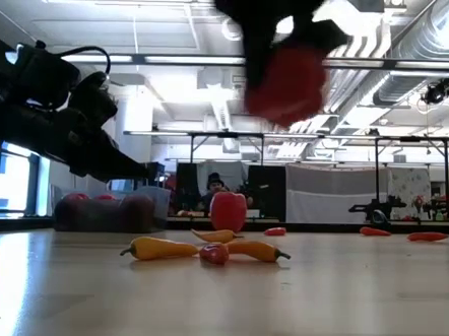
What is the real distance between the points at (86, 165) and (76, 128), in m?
0.054
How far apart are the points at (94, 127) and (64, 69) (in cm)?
8.5
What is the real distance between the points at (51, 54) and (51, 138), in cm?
16.2
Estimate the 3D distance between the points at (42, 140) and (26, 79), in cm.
13.7
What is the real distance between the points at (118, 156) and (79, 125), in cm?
6.0
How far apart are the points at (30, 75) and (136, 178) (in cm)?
18.8
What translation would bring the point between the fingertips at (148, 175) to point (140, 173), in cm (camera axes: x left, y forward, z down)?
0.9, -0.7, -0.3
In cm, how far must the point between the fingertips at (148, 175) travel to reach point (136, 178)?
1.6
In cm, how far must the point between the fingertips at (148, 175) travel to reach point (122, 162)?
3.7
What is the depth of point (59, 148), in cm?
35.1
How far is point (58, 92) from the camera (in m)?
0.450
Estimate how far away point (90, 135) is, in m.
0.413
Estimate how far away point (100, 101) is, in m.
0.433
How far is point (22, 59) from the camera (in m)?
0.442
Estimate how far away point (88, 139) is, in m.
0.413
